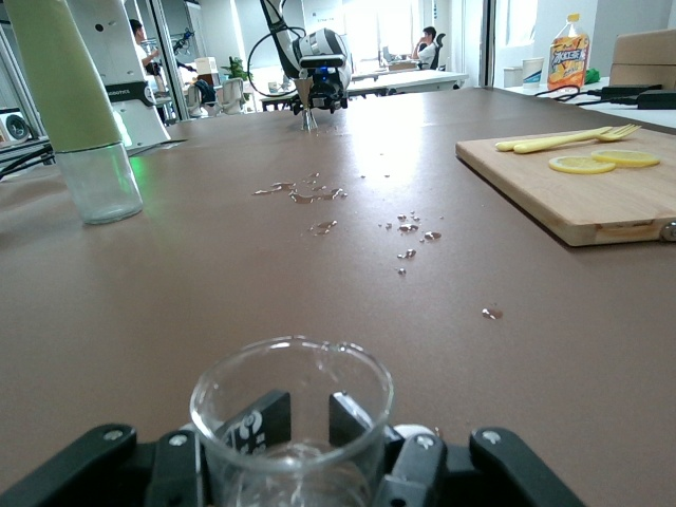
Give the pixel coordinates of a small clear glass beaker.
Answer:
(284, 454)

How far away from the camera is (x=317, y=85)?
0.973 m

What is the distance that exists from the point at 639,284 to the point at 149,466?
265 millimetres

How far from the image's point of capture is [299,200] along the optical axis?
0.467 meters

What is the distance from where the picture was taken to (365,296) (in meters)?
0.262

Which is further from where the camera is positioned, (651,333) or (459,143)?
(459,143)

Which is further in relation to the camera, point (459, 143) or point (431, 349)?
point (459, 143)

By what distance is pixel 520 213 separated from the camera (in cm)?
35.7

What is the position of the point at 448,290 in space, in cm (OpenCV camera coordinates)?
(6.7, 2.2, 25.6)

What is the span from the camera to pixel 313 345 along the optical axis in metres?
0.210

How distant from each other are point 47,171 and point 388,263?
857 millimetres

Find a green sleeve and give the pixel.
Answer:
(69,105)

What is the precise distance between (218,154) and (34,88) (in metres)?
0.401

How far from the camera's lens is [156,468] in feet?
0.330

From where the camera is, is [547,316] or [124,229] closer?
[547,316]

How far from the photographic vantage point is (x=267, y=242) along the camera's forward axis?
36.3cm

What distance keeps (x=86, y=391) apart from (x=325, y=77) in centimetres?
90.7

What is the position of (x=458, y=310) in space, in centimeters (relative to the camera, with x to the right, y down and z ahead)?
(6.8, 3.2, 23.6)

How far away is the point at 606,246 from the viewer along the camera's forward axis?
286 millimetres
